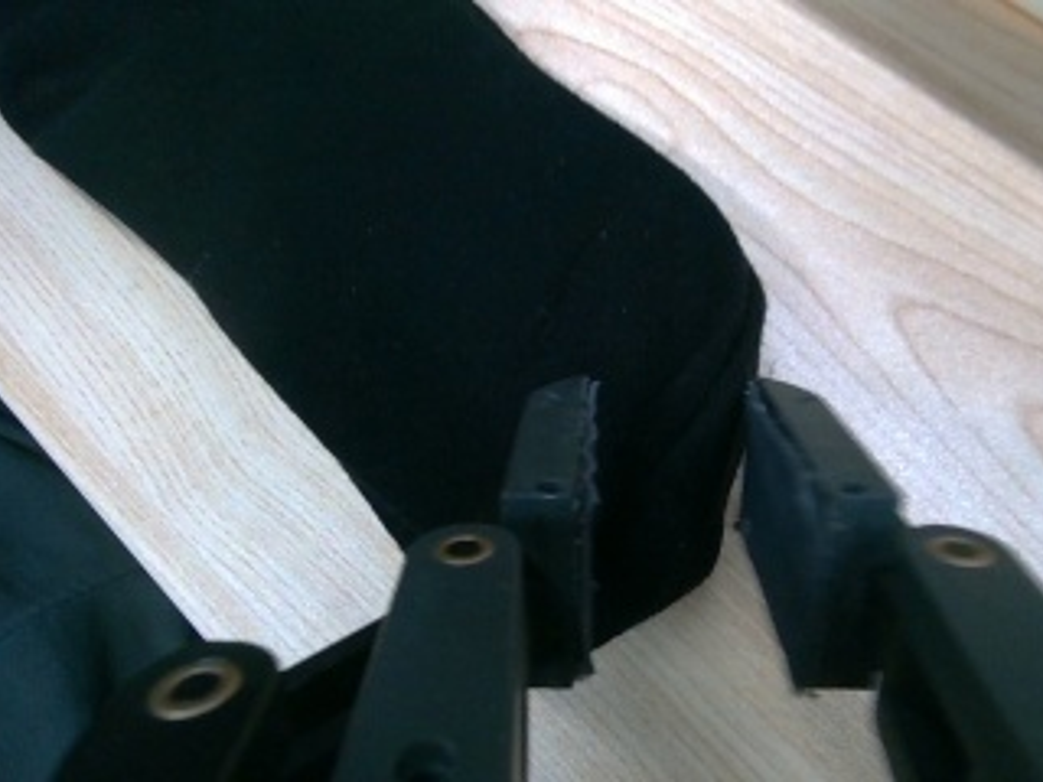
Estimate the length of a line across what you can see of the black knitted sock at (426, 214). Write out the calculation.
Actual size ≈ 7.9 cm
Edges: (259, 371), (562, 89)
Size in pixels = sqrt((562 - 259)^2 + (371 - 89)^2) = 414 px
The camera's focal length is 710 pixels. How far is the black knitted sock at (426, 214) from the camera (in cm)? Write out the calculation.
Depth = focal length * actual size / size in pixels = 710 * 7.9 / 414 = 13.5 cm
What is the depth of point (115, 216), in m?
0.154
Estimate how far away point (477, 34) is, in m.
0.142
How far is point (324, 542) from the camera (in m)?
0.135
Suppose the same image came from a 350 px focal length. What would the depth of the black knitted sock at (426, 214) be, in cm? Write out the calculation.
Depth = focal length * actual size / size in pixels = 350 * 7.9 / 414 = 6.7 cm
